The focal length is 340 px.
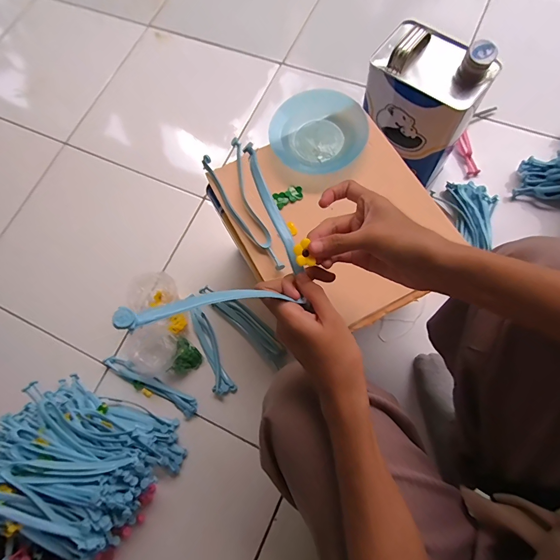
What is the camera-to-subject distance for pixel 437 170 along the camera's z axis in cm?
71.7

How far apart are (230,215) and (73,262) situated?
0.581 metres

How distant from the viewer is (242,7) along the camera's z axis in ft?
3.191

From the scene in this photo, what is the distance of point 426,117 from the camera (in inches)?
20.59

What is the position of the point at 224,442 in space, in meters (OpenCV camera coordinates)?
(-0.098, 0.287, 0.609)

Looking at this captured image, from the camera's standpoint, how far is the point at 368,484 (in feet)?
0.906

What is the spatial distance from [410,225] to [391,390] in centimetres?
41.2

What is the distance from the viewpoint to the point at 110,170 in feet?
2.853

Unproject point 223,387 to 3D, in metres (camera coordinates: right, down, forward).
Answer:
(-0.103, 0.195, 0.628)

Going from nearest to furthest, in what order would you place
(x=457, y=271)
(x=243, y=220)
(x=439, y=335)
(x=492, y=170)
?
(x=457, y=271) → (x=243, y=220) → (x=439, y=335) → (x=492, y=170)

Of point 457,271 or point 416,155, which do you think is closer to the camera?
point 457,271

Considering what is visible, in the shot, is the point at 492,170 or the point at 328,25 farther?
the point at 328,25

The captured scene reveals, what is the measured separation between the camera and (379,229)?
0.285 meters

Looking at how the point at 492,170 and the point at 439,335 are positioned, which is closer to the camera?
the point at 439,335

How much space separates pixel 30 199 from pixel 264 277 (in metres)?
0.710

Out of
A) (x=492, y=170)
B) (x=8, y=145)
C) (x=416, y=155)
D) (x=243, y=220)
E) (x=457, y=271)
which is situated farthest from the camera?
(x=8, y=145)

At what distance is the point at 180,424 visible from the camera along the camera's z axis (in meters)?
0.619

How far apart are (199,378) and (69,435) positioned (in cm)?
21.3

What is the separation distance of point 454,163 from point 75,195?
2.886 feet

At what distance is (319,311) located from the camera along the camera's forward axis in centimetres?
29.1

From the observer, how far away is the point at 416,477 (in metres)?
0.333

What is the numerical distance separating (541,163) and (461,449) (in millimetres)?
542

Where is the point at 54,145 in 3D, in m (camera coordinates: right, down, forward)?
(-0.539, -0.321, 0.823)
